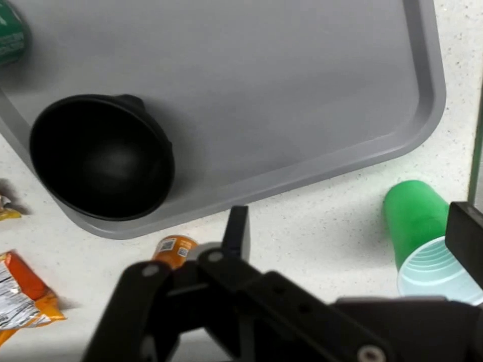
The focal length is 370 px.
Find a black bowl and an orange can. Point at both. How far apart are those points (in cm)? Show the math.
Black bowl: at (103, 158), depth ≈ 36.7 cm
Orange can: at (174, 250), depth ≈ 41.6 cm
Difference in the image plane ≈ 11.7 cm
Depth difference = 41.6 - 36.7 = 4.9 cm
Distance = √(difference in the image plane² + depth difference²) = √(11.7² + 4.9²) = 12.7 cm
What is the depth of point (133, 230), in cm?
42.0
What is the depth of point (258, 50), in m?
0.33
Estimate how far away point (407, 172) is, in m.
0.40
